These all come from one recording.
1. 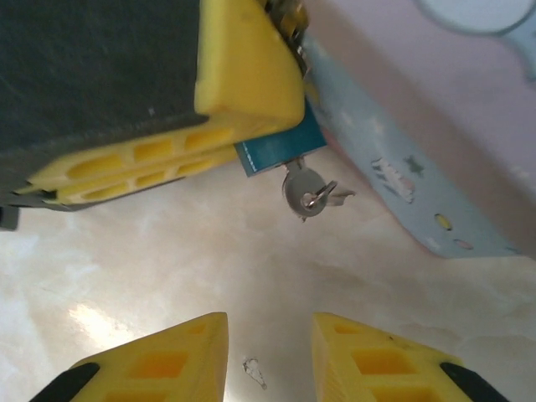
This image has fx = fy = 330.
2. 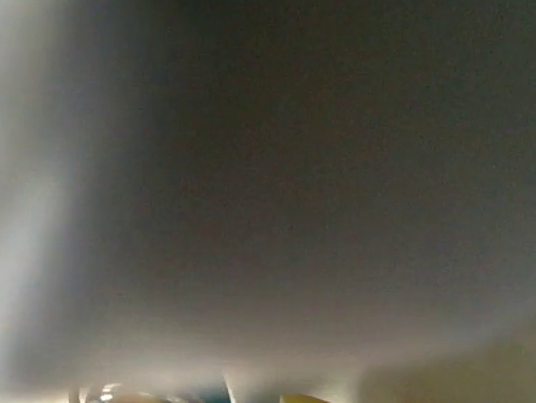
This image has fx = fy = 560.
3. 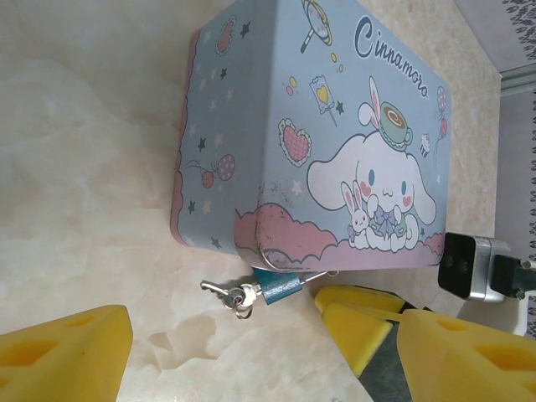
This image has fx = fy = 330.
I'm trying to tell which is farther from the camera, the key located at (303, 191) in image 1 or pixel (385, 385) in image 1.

key located at (303, 191) in image 1

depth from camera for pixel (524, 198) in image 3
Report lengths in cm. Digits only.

61.9

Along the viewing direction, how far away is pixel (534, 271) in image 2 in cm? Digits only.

7.6

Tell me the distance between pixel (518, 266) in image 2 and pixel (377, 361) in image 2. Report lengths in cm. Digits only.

2.9

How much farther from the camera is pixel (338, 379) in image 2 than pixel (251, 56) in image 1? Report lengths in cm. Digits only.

3.5

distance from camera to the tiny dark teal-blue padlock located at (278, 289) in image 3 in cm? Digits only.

20.7

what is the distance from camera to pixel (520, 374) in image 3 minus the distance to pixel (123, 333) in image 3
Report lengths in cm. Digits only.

-3.0

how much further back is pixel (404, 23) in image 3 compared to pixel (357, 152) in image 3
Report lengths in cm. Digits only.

19.8

